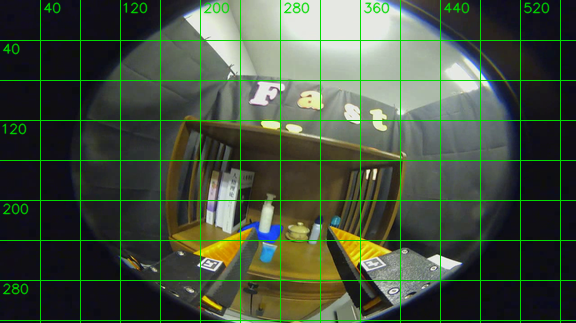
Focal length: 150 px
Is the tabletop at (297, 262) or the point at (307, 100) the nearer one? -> tabletop at (297, 262)
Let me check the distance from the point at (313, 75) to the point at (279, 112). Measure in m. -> 1.384
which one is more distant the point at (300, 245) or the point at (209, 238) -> point at (300, 245)
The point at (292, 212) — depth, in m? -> 0.617
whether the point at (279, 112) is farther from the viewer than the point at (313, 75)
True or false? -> false
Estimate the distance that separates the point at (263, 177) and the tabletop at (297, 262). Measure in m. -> 0.416
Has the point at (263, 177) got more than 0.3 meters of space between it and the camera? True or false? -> true
